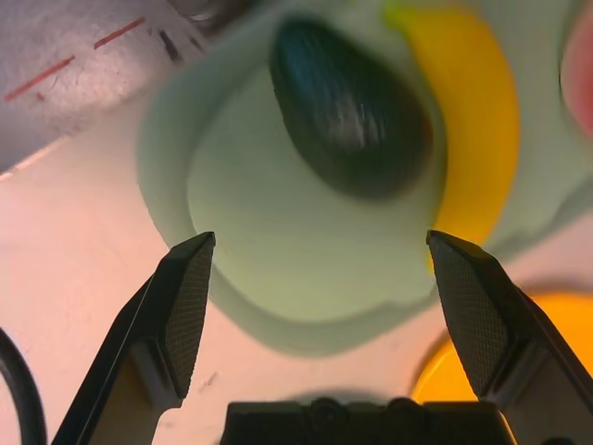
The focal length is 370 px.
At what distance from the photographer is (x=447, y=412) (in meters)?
0.062

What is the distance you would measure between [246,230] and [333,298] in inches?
2.98

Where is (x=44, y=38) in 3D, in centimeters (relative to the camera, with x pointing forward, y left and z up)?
(57.2, 39.2, 29.1)

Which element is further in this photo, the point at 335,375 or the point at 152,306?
the point at 335,375

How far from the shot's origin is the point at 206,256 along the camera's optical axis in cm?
11.9

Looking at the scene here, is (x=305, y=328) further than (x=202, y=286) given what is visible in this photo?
Yes

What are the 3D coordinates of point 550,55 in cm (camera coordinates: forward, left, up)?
(20.1, -14.4, 9.3)

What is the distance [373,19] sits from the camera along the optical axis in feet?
0.597

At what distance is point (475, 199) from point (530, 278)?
90mm

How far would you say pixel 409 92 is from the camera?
0.644 feet

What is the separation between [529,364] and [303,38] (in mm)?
163

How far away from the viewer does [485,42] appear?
0.618 feet

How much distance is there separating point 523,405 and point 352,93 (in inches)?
5.94

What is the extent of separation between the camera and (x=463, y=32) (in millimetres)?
186

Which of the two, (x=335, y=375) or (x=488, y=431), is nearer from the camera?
(x=488, y=431)

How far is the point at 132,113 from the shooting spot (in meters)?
0.186

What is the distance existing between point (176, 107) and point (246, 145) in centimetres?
4.0

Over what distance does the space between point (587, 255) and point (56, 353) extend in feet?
1.223

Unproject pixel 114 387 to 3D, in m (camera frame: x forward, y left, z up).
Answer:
(0.069, 0.034, -0.031)

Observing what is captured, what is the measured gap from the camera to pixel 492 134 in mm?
206

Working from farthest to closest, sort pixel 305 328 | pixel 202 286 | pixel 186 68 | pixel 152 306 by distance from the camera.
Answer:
pixel 305 328 → pixel 186 68 → pixel 202 286 → pixel 152 306

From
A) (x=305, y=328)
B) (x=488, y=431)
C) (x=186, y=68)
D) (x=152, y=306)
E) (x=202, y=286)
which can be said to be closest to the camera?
(x=488, y=431)

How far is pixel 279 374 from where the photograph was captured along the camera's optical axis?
26.5 centimetres
